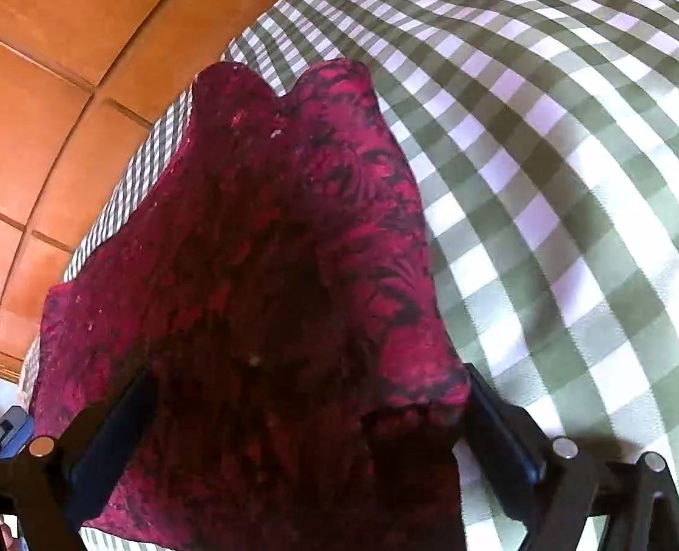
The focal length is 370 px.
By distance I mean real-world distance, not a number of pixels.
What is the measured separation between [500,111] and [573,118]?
0.035 m

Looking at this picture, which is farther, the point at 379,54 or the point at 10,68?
the point at 10,68

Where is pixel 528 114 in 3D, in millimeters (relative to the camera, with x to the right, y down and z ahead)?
(78, -63, 126)

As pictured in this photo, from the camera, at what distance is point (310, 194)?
142 millimetres

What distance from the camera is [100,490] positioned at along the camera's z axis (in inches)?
2.71

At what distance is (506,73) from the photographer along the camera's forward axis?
0.140m

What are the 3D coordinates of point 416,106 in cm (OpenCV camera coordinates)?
(4.2, -8.7, 17.9)

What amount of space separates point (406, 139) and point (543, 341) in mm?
119

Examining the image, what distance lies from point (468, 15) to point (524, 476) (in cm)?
23.2

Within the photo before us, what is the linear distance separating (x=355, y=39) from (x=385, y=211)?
0.671 ft

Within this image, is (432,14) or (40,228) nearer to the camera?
(432,14)

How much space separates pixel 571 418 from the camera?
0.293 ft

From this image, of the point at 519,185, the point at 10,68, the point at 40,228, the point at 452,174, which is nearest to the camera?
the point at 519,185

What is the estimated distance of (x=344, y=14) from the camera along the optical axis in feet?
0.926

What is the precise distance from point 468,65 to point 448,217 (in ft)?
0.283

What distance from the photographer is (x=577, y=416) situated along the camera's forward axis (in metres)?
0.088

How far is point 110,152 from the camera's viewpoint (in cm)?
54.3

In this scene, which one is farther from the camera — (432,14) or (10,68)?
(10,68)

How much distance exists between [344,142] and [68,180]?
0.667 meters

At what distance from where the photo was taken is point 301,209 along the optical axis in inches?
5.61

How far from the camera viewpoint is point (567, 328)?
0.098m

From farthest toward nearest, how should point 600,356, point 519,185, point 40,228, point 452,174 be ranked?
point 40,228
point 452,174
point 519,185
point 600,356

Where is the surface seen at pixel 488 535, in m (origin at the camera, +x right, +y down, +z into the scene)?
(0.051, 0.084, 0.093)
